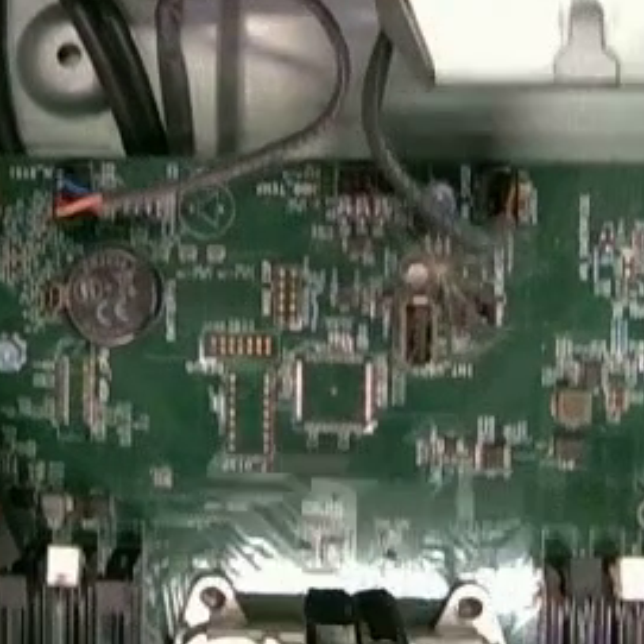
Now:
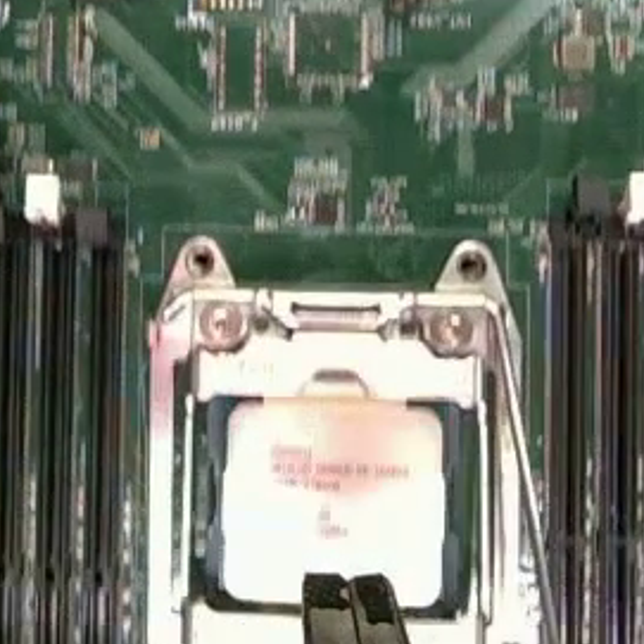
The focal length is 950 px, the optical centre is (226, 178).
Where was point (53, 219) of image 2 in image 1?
[73, 581]
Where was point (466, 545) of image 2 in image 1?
out of view
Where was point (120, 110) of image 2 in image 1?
[134, 450]
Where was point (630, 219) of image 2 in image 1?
[621, 595]
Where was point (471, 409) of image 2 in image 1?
out of view
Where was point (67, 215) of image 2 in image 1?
[87, 566]
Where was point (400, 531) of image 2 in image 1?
out of view
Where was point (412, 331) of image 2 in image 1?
out of view
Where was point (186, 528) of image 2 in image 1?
out of view
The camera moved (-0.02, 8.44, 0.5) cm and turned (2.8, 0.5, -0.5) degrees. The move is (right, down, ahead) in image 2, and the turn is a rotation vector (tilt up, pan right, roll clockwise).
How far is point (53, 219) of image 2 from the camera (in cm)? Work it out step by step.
In image 1: (73, 581)
Lens distortion: small
Corrected for the turn = (73, 581) rotated by (-2.8, -0.5, 0.5) degrees = (57, 636)
Shift in y = 636 − 219 = 417 px
Pixels from centre = 636 − 178 = 458 px
Depth = (focal length × move down − pixels from centre × move ahead) / shift = (950 × 8.44 − 458 × 0.5) / 417 = (8018 − 229) / 417 = 7789 / 417 = 18.7 cm
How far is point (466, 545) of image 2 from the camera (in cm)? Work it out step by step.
In image 1: out of view, so can't triangulate
Depth by eye ≈ 18.6 cm
